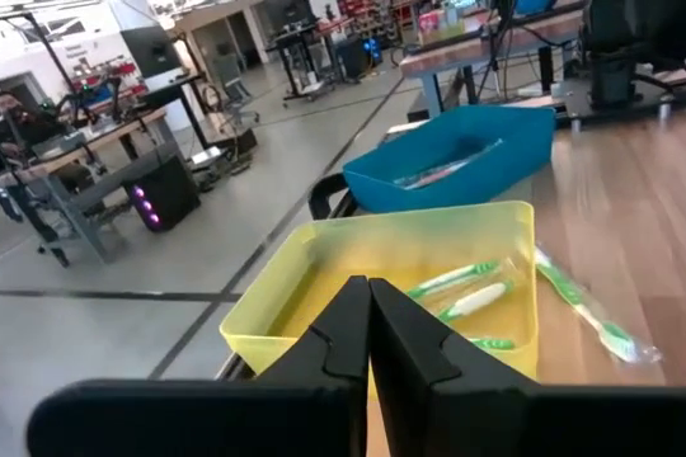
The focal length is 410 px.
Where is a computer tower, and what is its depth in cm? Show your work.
Location: (163, 192)
Opposite edges: (138, 211), (194, 181)
Apparent span = √((194 − 138)² + (211 − 181)²) = 64 px
Real span ≈ 53.8 cm
Depth = focal length × real span ÷ apparent span = 410 × 53.8 ÷ 64 = 344.7 cm
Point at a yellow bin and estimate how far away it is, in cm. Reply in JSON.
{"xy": [402, 248], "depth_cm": 45.4}
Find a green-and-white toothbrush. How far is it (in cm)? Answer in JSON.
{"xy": [630, 351], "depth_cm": 27.4}
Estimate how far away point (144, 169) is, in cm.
333.3
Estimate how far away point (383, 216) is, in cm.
44.3
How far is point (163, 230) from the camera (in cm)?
336.8
